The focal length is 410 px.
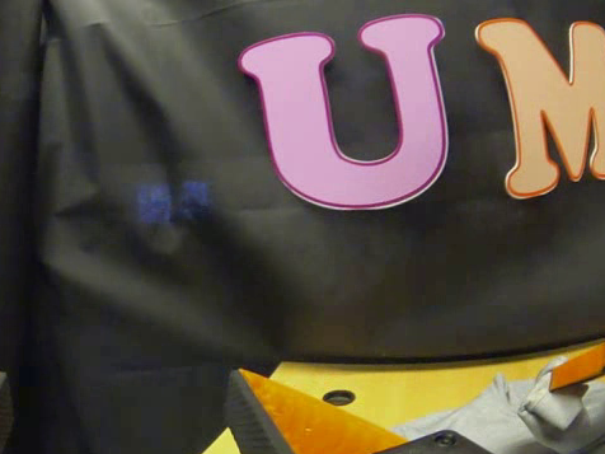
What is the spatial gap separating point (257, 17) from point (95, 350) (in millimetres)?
717

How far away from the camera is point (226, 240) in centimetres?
66.3

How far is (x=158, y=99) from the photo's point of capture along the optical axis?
606mm

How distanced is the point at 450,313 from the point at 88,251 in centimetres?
63.2

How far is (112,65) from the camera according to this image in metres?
0.59

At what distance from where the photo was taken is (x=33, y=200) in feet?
1.81

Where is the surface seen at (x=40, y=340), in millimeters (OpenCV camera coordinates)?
(-434, 240, 577)

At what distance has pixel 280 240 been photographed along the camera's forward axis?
659 mm

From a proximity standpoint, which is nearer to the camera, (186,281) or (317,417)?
(317,417)

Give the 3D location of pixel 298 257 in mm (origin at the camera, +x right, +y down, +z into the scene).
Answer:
(-6, 55, 664)

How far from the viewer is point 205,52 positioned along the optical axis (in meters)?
0.61

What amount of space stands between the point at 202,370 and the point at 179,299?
16.2 centimetres

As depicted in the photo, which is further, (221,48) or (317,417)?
(221,48)

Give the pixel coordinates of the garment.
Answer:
(515, 429)

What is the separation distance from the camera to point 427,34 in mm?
556

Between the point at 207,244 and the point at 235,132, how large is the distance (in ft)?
0.70

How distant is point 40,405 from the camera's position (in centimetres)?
55.0

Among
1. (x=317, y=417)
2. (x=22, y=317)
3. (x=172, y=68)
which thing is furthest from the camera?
(x=172, y=68)
